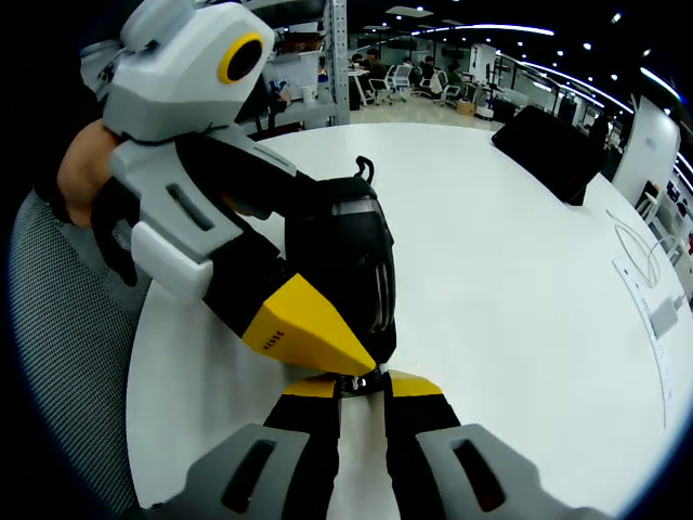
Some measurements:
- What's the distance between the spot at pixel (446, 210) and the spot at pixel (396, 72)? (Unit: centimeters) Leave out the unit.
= 471.0
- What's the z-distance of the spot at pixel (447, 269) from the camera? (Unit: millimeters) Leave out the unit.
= 171
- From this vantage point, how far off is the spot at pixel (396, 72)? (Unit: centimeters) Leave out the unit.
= 314.6
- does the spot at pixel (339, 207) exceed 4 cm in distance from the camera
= yes
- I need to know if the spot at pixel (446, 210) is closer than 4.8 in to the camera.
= no
